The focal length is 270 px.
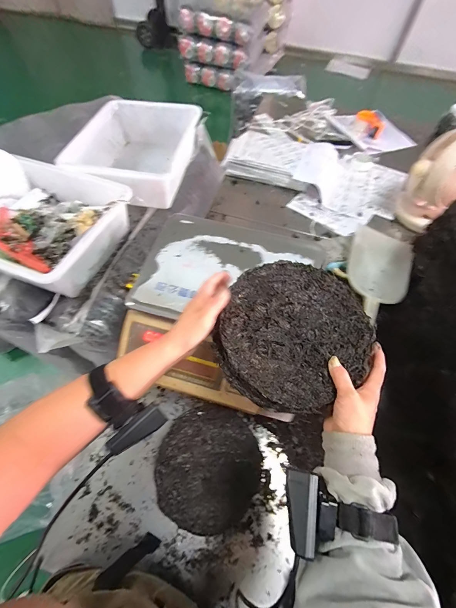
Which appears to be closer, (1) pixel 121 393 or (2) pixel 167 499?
(1) pixel 121 393

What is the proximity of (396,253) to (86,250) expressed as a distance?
0.84 m

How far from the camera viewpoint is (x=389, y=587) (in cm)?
22.4

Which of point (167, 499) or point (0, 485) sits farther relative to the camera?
point (167, 499)

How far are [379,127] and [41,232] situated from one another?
142.8cm

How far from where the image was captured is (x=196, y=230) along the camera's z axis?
1.741 ft

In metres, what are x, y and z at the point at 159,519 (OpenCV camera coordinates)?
(-0.135, 0.424, 0.527)

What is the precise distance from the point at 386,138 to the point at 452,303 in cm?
103.8

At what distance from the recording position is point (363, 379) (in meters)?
0.32

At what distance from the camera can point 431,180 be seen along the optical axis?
0.80 metres

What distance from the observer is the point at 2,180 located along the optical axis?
0.62m

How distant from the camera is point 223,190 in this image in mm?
1029

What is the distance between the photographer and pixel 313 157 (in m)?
1.03

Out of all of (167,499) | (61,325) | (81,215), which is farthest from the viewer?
(81,215)

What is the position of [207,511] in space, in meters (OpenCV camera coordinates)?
(-0.036, 0.373, 0.481)

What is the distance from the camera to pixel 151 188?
0.64 m

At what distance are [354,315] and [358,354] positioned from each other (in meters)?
0.05

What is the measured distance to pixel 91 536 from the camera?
51.4 cm

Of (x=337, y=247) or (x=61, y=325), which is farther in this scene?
(x=337, y=247)

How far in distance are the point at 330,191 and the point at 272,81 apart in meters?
0.88

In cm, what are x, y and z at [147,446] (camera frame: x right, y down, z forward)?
(-17.7, 31.4, 58.7)

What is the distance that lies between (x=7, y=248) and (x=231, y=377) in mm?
541

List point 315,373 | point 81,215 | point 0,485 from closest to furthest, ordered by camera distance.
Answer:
point 0,485 < point 315,373 < point 81,215
